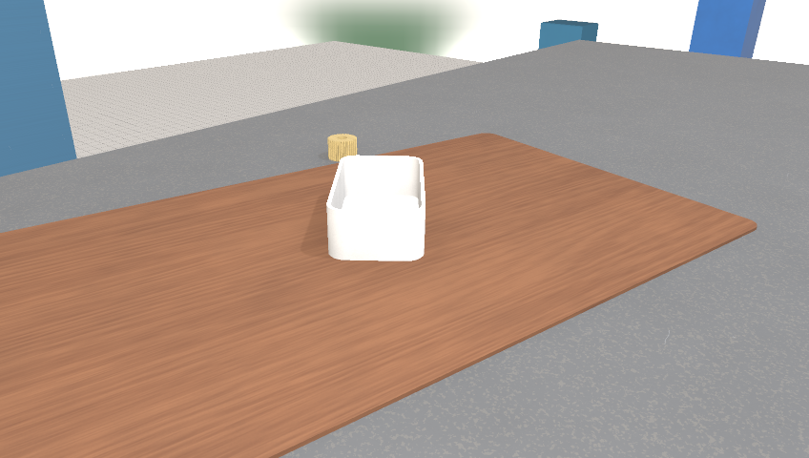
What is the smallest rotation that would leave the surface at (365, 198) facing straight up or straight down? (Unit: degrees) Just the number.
1
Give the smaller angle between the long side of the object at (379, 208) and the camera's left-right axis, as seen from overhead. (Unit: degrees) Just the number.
90
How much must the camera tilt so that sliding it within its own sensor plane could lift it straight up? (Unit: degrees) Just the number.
25
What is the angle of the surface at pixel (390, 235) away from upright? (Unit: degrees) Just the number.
0
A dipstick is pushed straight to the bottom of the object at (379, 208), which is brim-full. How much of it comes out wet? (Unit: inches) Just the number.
1.2
